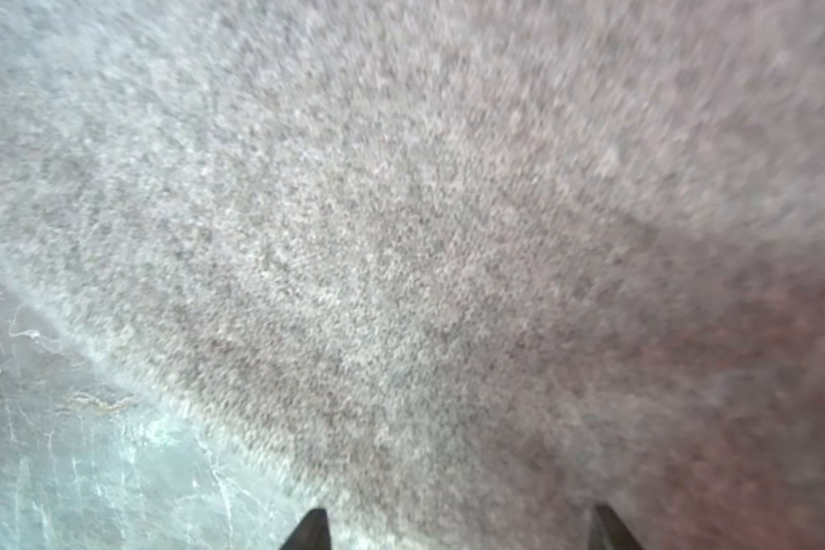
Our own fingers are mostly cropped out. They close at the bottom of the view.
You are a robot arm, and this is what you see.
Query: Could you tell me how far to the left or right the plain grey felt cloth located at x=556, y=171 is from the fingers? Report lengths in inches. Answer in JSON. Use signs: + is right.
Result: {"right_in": 1}
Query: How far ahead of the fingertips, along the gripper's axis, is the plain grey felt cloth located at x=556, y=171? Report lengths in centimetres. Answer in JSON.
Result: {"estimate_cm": 5}
